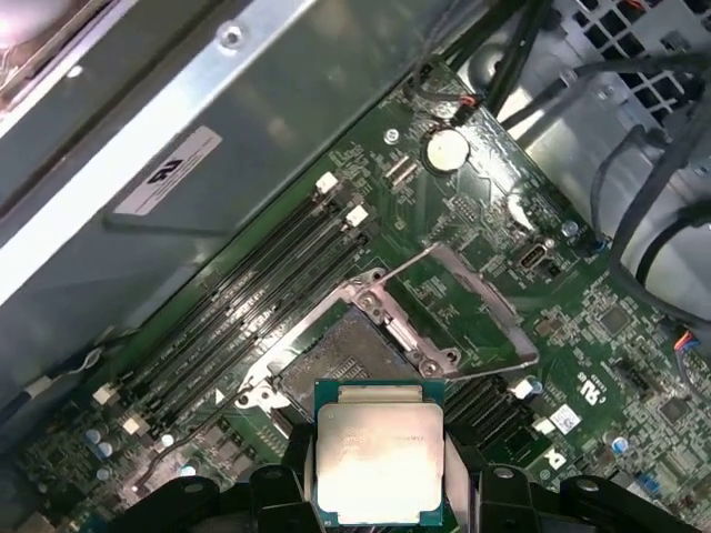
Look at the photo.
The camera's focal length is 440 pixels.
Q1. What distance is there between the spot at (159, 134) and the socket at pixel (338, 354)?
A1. 0.17m.

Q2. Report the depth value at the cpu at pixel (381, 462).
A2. 0.15m.

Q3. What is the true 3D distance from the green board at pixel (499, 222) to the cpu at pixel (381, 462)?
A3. 0.13m.

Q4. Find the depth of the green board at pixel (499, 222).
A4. 0.22m.

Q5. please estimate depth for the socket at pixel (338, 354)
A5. 0.22m.

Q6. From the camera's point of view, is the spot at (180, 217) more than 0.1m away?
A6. Yes.

